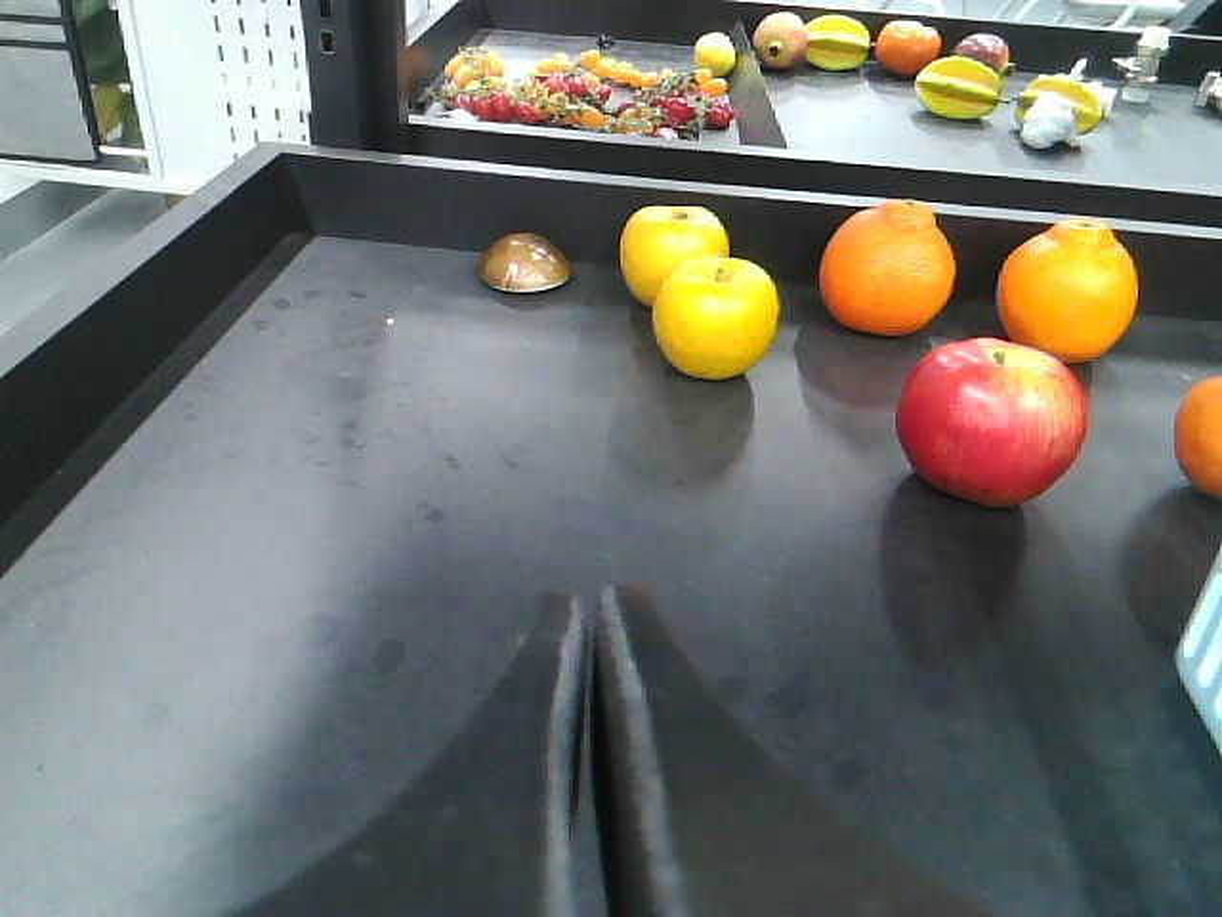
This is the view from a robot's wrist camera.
| the orange located at (888, 258) span across | 3.8 inches |
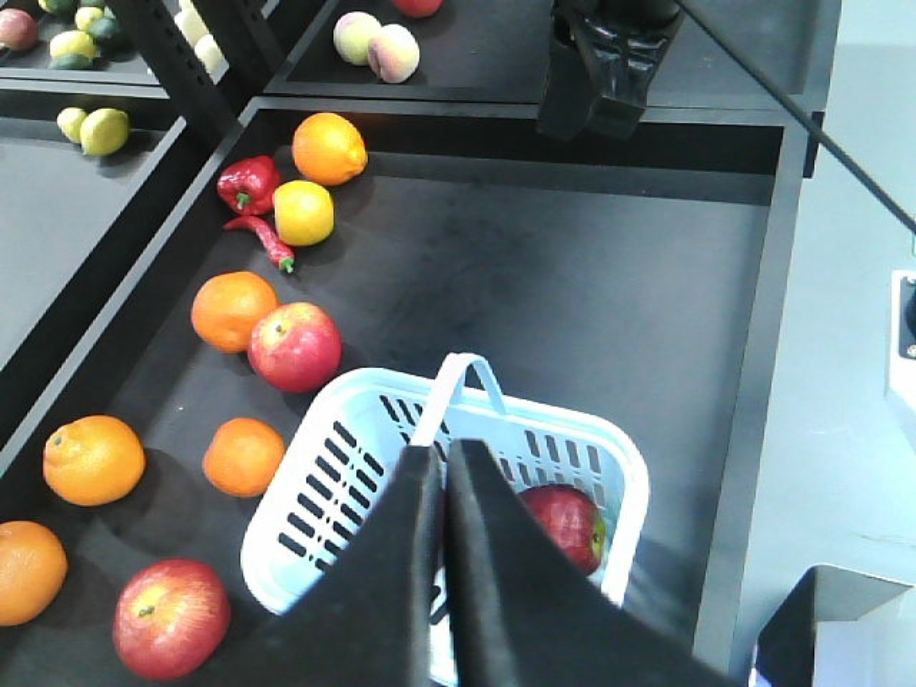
| the red pepper located at (246, 185) span across | 3.3 inches |
